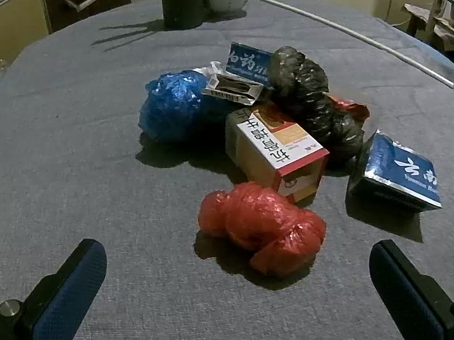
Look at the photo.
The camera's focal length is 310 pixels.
What is the longest dimension of the red plastic bag at pixel (x=285, y=235)? I need it in millimetres. Number only.
83
For this photo, is the white strip at pixel (x=276, y=3) or the red plastic bag at pixel (x=285, y=235) closer to the camera?
red plastic bag
Could you tell me whether the red plastic bag at pixel (x=285, y=235) would fit into a gap 80 mm wide?
yes
